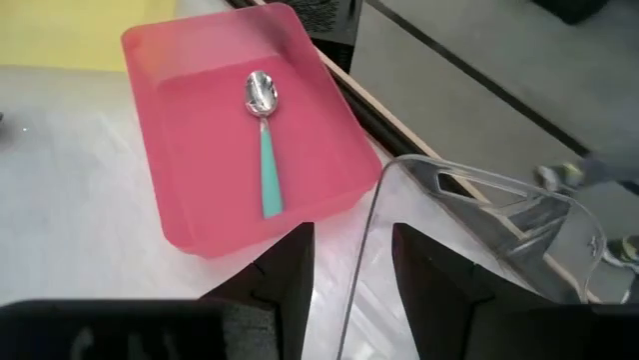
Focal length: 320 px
What 3D move, in the hand's own frame, puts the fingertips on the teal-handled spoon at pixel (261, 86)?
(A) 9 cm right, 3 cm up and 31 cm forward (B) 9 cm right, 3 cm down and 31 cm forward (C) 9 cm left, 3 cm up and 31 cm forward (D) 9 cm left, 3 cm down and 31 cm forward
C
What's the remaining forward stroke to the teal handle at pixel (272, 198)?
(A) 6 cm (B) 11 cm (C) 20 cm
C
Side of the teal handle at pixel (272, 198) with respect to the end effector: left or right?
(A) right (B) left
B
